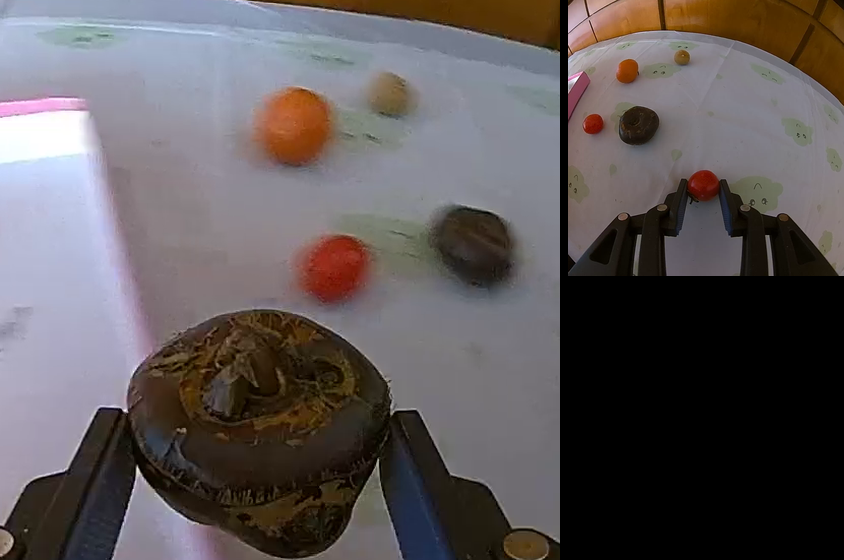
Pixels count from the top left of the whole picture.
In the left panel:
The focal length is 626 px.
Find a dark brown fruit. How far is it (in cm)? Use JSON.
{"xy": [257, 429], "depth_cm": 9.9}
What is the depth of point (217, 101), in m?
0.352
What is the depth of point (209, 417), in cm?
10.1
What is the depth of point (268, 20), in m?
0.444
